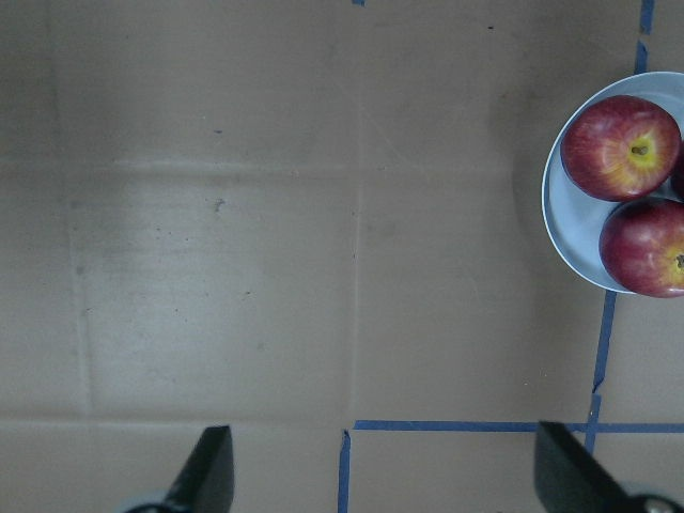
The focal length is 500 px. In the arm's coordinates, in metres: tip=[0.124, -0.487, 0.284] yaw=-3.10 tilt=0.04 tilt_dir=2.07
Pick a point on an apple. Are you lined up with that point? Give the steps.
Apple: pixel (621, 144)
Spot straight below the gripper: (354, 278)
Gap right in the picture ≈ 0.190 m
Gap up in the picture ≈ 0.107 m
Picture right, in the arm's axes = (cos(yaw), sin(yaw)) = (cos(-3.10), sin(-3.10)) = (-0.999, -0.042)
Picture up, in the arm's axes = (-sin(yaw), cos(yaw)) = (0.042, -0.999)
Move = gap right · picture right + gap up · picture up = 0.190 · (-0.999, -0.042) + 0.107 · (0.042, -0.999) = (-0.185, -0.115) m
New position = tip + move = (0.124, -0.487) + (-0.185, -0.115) = (-0.061, -0.602) m
Distance to move = √((-0.185)² + (-0.115)²) = 0.218 m
Lined up (within 0.02 m)? 0.218 ≥ 0.02, so no
